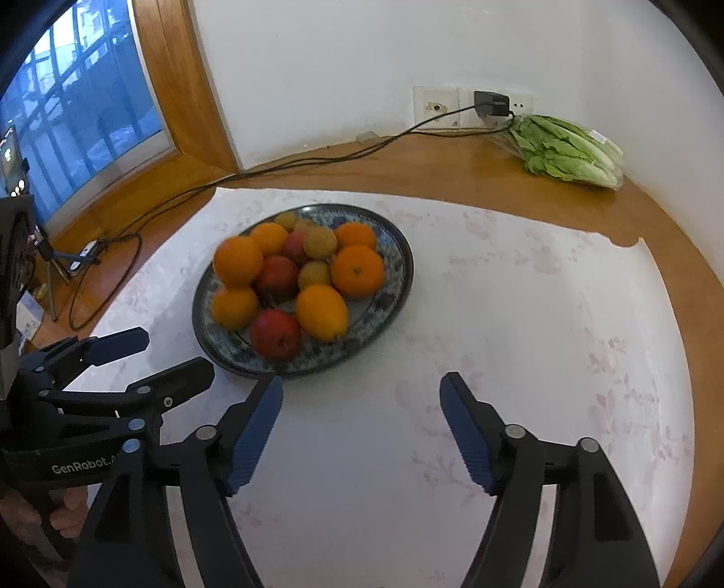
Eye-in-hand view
Need the closer of the surface at (400, 93) and the surface at (440, 454) to the camera.
=> Looks like the surface at (440, 454).
quick check: the surface at (479, 261) or the surface at (553, 180) closer to cam?
=> Closer: the surface at (479, 261)
Which of these is closer to the viewer: the surface at (425, 321) or the surface at (228, 135)?
=> The surface at (425, 321) sits closer.
